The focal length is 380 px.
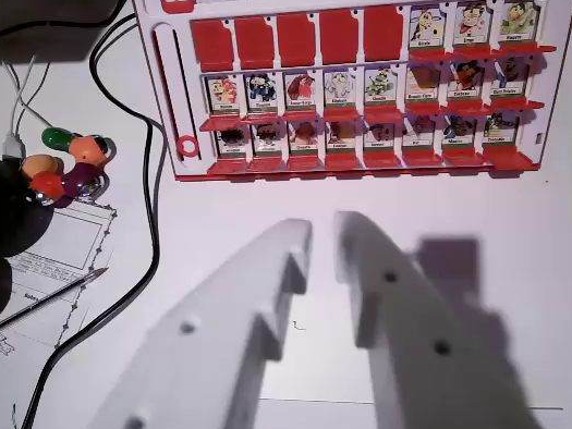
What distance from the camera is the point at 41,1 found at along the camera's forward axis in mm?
421

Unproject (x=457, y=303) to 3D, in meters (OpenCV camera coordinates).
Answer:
(0.131, 0.068, 0.295)

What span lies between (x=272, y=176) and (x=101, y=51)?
9.43 inches

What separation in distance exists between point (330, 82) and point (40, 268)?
11.81 inches

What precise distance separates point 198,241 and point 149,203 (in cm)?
6.0

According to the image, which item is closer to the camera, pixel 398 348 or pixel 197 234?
pixel 398 348

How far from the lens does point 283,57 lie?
0.277 metres

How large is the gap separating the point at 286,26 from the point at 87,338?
0.294 meters

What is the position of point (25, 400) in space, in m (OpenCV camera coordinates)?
(-0.208, 0.148, 0.315)

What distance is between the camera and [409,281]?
0.259 ft

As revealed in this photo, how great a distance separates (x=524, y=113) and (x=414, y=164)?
8.8 centimetres

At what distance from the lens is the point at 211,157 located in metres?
0.323

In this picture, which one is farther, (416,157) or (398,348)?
(416,157)

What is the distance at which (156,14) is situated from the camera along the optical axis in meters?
0.270

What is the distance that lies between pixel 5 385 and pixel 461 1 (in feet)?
1.499

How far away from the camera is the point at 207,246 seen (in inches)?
13.01

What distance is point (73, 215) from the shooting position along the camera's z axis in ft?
1.160

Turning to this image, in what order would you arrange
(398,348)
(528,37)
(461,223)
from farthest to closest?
(461,223)
(528,37)
(398,348)

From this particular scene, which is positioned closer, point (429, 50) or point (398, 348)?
point (398, 348)

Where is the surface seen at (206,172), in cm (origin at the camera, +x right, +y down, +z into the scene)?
(-7.0, -3.7, 32.9)

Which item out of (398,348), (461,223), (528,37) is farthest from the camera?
(461,223)

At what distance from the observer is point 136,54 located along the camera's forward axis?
1.274ft

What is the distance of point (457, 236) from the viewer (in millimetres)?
306
